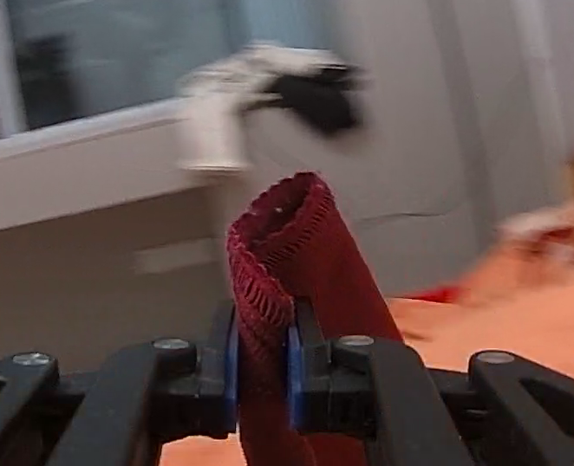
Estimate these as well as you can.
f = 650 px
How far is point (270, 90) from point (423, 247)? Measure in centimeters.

61.1 cm

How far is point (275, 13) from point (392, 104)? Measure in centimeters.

63.2 cm

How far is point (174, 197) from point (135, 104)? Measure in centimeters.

52.1 cm

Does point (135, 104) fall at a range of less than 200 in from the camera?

yes

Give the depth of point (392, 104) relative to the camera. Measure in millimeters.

1749 mm

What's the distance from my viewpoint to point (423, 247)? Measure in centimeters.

178.8 cm

